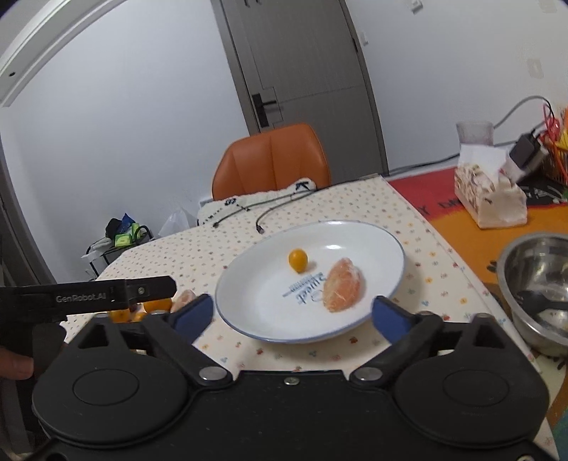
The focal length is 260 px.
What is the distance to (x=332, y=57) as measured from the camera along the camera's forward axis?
4.860ft

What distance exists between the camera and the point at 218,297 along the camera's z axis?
26.9cm

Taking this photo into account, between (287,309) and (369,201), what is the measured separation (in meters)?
0.297

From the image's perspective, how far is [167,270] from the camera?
0.458 metres

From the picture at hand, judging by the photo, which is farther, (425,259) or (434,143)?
(434,143)

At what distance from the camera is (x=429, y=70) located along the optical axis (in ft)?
2.801

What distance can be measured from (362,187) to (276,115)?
1.304 metres

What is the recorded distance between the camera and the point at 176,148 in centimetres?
169.3

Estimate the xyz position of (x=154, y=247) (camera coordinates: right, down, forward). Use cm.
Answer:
(-34.3, 3.5, 59.8)

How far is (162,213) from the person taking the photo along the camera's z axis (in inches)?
74.17

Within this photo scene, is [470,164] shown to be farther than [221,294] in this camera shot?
Yes

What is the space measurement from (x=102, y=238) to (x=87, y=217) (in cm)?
34.8

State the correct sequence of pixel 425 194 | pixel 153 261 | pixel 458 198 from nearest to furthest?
pixel 458 198, pixel 425 194, pixel 153 261

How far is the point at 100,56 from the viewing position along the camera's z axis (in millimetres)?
1295

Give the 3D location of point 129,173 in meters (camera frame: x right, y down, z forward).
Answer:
(-1.252, -0.465, 1.728)

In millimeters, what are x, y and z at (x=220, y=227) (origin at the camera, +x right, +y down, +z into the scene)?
(-162, -14, 587)

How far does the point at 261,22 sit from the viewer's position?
4.427ft

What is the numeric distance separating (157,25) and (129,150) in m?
0.996

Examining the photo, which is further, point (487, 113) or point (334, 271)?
point (487, 113)

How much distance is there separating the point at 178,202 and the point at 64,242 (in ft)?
4.770

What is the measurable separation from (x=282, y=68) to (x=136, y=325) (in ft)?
5.971

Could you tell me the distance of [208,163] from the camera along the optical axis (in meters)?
1.758

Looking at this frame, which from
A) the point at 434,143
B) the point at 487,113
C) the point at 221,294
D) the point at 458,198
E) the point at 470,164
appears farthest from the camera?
the point at 434,143
